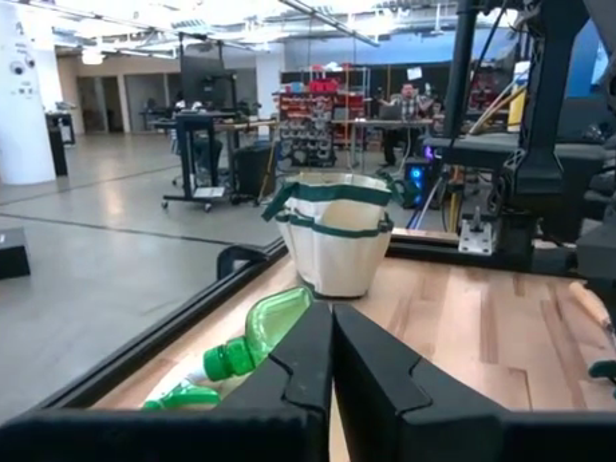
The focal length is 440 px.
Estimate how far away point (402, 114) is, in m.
5.489
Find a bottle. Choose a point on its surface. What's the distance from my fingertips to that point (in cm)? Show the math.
Where the fingertips would meet: at (332, 320), depth ~ 11.0 cm
Bottle: at (232, 359), depth ~ 39.3 cm
Forward = object depth - fingertip depth = 39.3 - 11.0 = 28.3 cm
Right of the fingertips ~ -6.4 cm
Down from the fingertips ~ 8.5 cm
Total distance = sqrt(forward**2 + right**2 + down**2) = sqrt(28.3**2 + (-6.4)**2 + 8.5**2) = 30.2 cm
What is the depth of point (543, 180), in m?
0.611
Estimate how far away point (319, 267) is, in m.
0.564
